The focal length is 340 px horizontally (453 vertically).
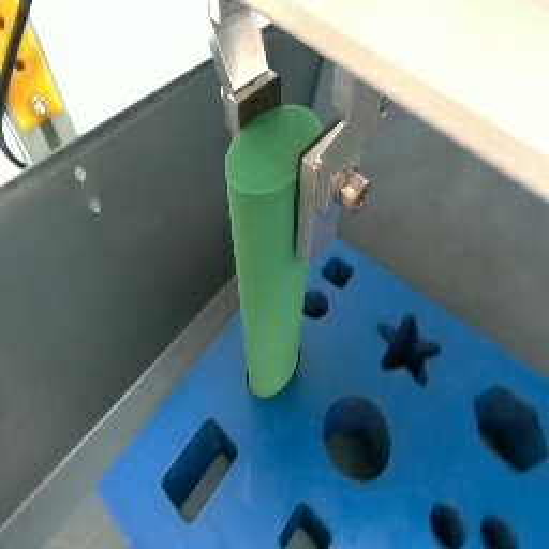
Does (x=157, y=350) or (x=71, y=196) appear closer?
(x=71, y=196)

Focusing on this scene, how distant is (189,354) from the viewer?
0.30m

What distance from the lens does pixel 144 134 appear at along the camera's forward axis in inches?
10.03

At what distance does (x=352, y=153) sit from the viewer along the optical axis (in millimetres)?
107

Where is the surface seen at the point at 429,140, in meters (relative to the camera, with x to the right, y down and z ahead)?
(0.149, -0.093, 0.307)

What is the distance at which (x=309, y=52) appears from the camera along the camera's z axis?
1.157 ft

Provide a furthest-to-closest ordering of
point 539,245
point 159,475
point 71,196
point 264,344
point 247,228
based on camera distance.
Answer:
1. point 539,245
2. point 71,196
3. point 159,475
4. point 264,344
5. point 247,228

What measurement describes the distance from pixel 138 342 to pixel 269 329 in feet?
0.53

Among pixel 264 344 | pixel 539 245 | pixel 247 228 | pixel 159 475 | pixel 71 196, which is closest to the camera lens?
pixel 247 228

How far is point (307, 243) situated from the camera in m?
0.13

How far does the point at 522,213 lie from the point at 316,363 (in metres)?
0.20

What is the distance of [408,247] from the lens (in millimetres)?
318

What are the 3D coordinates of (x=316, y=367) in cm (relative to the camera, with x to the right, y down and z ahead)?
(3.4, 5.0, 23.8)

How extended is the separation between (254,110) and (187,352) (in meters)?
0.21

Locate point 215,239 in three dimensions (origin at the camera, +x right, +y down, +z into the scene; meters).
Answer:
(-0.051, -0.026, 0.325)

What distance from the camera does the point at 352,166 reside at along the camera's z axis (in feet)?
0.37

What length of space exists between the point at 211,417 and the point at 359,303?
13.0 centimetres

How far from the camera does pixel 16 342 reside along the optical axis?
22.1cm

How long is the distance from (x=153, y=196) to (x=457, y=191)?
263 millimetres

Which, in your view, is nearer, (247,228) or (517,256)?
(247,228)

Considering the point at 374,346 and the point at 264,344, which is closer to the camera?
the point at 264,344

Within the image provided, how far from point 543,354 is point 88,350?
1.174 feet

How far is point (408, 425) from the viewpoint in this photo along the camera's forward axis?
0.702ft
